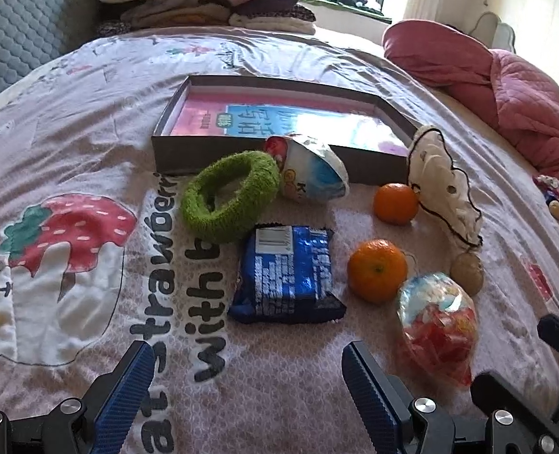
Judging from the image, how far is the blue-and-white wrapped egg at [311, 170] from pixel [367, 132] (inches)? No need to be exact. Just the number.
9

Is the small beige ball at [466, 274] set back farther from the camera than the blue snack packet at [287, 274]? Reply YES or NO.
YES.

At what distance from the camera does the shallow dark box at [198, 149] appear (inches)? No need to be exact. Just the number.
9

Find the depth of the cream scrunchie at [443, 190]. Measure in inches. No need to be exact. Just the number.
8

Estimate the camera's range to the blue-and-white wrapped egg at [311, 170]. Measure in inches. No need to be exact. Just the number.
8

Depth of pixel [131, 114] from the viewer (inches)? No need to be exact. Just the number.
13

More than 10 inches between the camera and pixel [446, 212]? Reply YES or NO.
NO.

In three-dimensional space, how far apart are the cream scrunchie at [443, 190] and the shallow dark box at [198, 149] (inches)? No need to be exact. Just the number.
8

